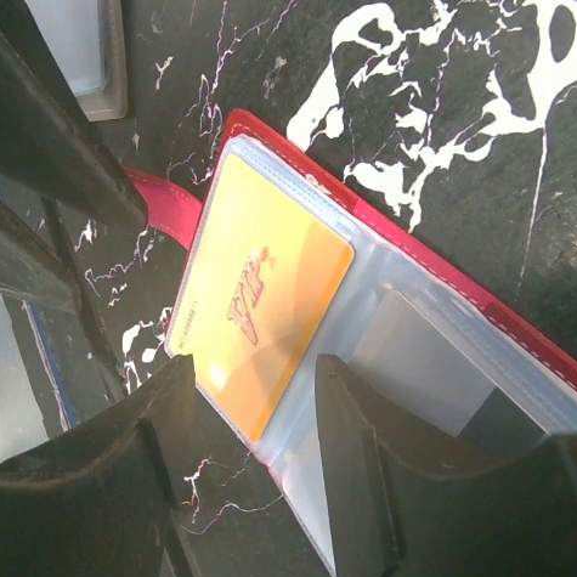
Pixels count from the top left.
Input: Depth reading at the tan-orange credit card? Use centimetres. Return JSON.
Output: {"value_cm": 15.9}
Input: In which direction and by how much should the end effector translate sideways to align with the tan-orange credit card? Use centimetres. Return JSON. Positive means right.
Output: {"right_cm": 0.6}
